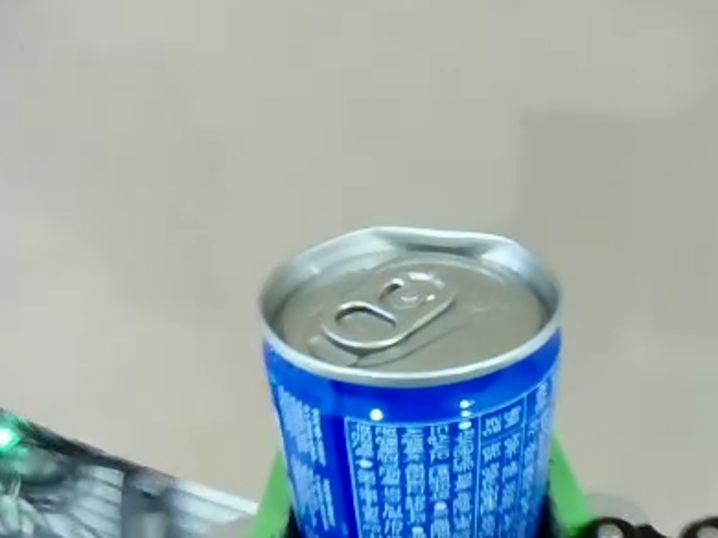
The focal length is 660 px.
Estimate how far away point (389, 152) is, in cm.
29.3
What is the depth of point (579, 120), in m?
0.27
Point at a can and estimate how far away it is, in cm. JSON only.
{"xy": [413, 352], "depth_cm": 9.9}
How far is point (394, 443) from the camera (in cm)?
9.9
